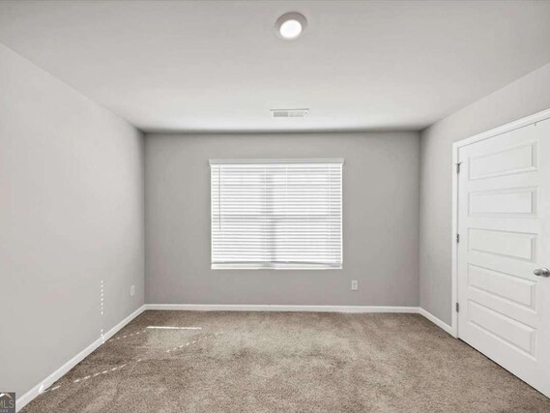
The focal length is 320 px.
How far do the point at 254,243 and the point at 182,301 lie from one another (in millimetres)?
1282

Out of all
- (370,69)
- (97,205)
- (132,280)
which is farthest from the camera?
(132,280)

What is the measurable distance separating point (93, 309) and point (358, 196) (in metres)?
3.37

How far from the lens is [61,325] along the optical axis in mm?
2573

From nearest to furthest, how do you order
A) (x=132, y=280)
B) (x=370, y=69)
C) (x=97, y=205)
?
(x=370, y=69) < (x=97, y=205) < (x=132, y=280)

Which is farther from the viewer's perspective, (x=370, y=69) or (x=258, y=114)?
(x=258, y=114)

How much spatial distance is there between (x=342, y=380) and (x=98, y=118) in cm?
328

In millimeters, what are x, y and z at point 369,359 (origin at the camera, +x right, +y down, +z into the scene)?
(863, 1398, 2987)

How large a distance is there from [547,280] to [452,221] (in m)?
1.20

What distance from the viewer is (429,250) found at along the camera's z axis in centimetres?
412

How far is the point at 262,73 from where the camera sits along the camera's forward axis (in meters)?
2.46

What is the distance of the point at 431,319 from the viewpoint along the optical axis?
4037 mm

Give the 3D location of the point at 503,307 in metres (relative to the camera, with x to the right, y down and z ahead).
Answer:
(1.95, 0.86, 2.84)

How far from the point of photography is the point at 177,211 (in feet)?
14.4

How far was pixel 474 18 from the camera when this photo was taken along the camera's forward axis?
71.3 inches

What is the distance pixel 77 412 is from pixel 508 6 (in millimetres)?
3542

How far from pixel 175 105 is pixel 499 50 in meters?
2.67

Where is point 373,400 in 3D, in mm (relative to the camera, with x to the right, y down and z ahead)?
(706, 1397, 2348)

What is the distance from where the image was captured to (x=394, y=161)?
14.4 ft

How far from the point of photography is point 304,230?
4410 mm

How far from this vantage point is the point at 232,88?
2.74 meters

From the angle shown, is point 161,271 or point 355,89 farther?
point 161,271
